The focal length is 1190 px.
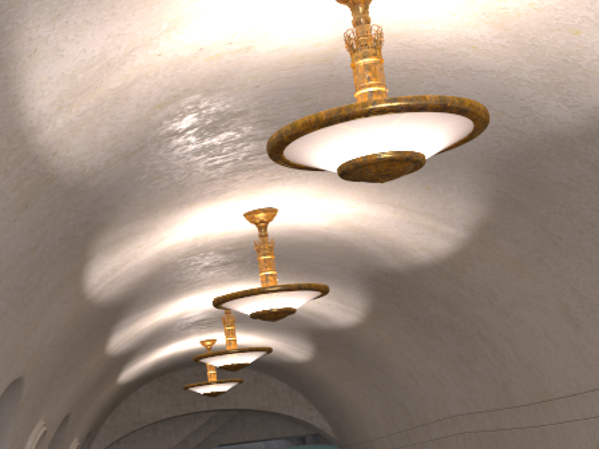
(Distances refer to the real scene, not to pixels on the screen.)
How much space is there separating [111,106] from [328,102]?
5.93 feet

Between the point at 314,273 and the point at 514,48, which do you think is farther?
the point at 314,273

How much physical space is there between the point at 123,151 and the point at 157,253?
3750 mm

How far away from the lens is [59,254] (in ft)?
26.2

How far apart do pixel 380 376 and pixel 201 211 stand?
8160 millimetres

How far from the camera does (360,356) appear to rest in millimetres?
17105

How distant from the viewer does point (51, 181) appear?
6354 mm

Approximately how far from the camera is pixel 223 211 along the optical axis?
32.5ft

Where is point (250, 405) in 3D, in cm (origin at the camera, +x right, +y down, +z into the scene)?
(-100, 373, 2416)

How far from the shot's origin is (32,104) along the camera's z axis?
5.15 metres

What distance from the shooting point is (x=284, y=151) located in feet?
17.6

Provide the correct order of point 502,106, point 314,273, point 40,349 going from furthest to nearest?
point 314,273 > point 40,349 > point 502,106

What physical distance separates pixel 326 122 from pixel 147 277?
266 inches

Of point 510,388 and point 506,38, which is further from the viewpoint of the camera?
point 510,388

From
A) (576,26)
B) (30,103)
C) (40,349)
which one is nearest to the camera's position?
(30,103)

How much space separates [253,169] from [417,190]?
4.53 feet

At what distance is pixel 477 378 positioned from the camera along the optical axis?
13193mm

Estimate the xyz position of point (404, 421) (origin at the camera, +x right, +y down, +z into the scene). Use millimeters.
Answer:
(1576, 2960, 17669)

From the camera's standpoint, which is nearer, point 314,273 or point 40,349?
point 40,349

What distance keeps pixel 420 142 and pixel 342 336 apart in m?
11.5

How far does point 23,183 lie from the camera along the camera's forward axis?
600cm

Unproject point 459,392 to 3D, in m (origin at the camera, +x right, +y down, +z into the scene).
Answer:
(1.92, 2.02, 14.17)

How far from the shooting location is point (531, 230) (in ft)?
29.6
